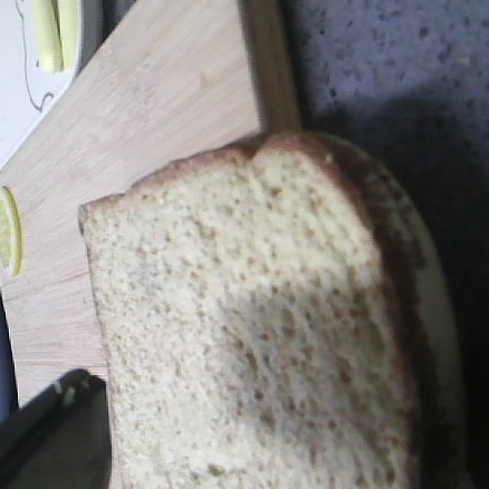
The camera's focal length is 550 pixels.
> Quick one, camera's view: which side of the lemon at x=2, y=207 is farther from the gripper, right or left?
left
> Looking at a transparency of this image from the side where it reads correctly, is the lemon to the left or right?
left
